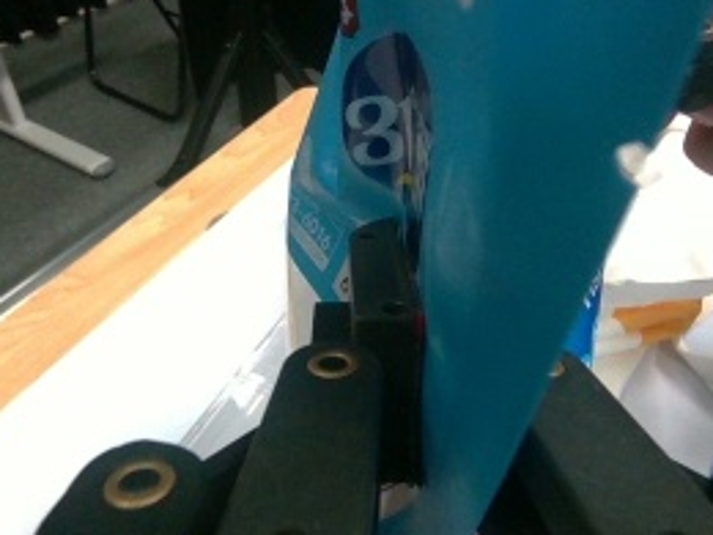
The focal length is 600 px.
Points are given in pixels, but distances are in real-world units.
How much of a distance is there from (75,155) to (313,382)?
167.3cm

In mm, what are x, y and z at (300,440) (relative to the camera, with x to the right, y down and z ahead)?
(-6, 18, 62)

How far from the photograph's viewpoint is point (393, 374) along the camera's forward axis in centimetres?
8.1

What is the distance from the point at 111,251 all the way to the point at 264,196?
0.426 feet

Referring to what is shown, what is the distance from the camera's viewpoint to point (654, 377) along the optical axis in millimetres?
376

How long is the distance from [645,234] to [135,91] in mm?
1781

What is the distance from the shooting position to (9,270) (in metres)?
1.281

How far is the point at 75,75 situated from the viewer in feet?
6.256

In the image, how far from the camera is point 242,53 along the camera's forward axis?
1.524m

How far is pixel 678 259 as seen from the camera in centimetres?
36.7

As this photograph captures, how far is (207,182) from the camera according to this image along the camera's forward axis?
1.762 ft

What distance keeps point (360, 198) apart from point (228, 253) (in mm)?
327

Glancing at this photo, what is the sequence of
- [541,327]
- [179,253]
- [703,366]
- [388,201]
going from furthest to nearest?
[179,253] → [703,366] → [388,201] → [541,327]

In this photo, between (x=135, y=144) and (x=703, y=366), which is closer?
(x=703, y=366)

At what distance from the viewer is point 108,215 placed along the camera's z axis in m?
1.419

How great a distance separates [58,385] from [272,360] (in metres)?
0.130

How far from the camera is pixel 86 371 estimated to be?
366 millimetres

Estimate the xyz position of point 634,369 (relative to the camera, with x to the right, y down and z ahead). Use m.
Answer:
(0.176, 0.064, 0.380)

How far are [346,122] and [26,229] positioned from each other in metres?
1.474

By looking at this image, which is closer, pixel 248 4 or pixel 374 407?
pixel 374 407

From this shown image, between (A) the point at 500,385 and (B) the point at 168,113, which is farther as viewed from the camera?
(B) the point at 168,113

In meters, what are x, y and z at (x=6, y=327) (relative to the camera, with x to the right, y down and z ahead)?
(-0.244, 0.042, 0.410)

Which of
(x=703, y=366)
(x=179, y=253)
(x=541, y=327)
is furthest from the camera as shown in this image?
(x=179, y=253)
